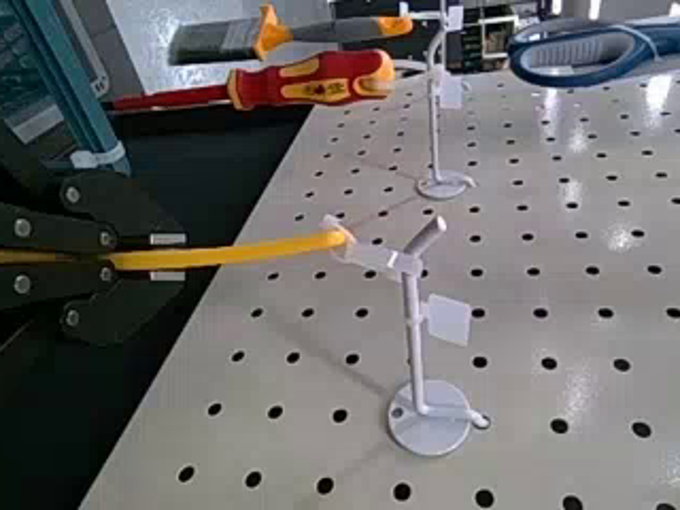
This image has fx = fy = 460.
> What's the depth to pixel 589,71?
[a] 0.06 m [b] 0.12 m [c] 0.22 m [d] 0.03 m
c
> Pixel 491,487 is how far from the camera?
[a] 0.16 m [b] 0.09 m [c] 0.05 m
a
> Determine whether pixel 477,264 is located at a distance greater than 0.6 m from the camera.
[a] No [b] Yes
a
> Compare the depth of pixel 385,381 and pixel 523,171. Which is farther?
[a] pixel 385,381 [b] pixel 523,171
b
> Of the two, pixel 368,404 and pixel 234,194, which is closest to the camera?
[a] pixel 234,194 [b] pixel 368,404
b
